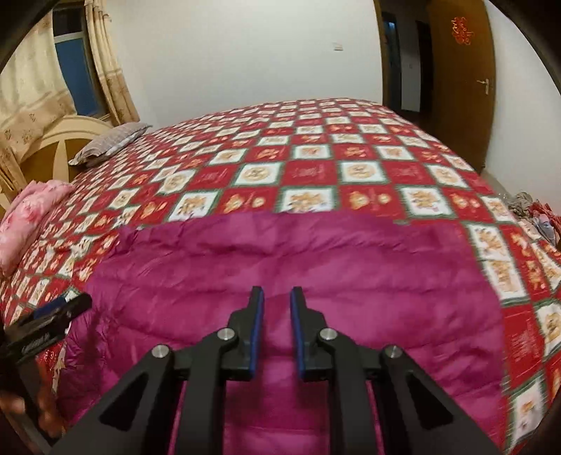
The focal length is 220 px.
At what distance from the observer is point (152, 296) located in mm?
140

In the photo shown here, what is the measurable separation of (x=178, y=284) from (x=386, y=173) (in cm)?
36.4

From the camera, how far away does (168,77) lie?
1242 mm

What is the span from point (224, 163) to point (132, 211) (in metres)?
0.225

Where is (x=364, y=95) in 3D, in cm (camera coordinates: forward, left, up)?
(134.2, -72.1, 115.3)

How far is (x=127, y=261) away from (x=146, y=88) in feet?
6.482

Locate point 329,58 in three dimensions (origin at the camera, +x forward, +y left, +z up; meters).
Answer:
(1.168, -0.412, 1.371)

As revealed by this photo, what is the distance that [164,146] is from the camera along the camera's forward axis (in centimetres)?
71.2

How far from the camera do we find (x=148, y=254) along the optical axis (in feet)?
0.596

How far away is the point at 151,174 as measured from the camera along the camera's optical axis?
50.4cm

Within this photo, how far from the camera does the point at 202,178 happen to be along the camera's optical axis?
1.352 ft

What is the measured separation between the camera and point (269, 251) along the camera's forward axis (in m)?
0.162

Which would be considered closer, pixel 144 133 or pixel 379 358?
pixel 379 358

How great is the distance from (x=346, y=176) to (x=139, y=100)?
1.924 metres

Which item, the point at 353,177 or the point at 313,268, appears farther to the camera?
the point at 353,177

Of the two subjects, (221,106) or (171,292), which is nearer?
(171,292)

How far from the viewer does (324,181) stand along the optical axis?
34.1cm

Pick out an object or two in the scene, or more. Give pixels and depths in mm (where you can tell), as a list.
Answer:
- brown door [459,81]
- jacket [281,266]: 148 mm
- cream headboard [63,140]
